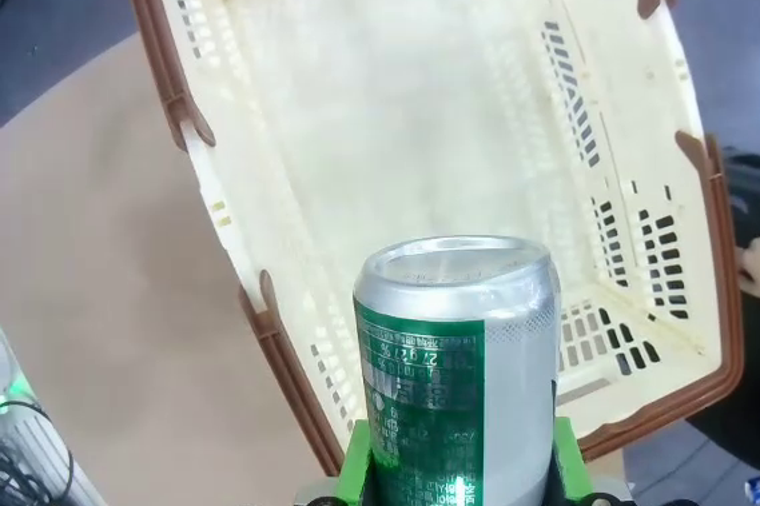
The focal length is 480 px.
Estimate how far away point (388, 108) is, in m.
0.378
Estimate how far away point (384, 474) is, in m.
0.119
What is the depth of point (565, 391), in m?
0.311
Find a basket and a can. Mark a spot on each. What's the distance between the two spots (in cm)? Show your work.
Basket: at (351, 116), depth ≈ 37.6 cm
Can: at (458, 313), depth ≈ 9.6 cm
Gap across the image ≈ 17.3 cm
Depth gap = 37.6 - 9.6 = 28.0 cm
Straight-line distance = √(gap across the image² + depth gap²) = √(17.3² + 28.0²) = 32.9 cm
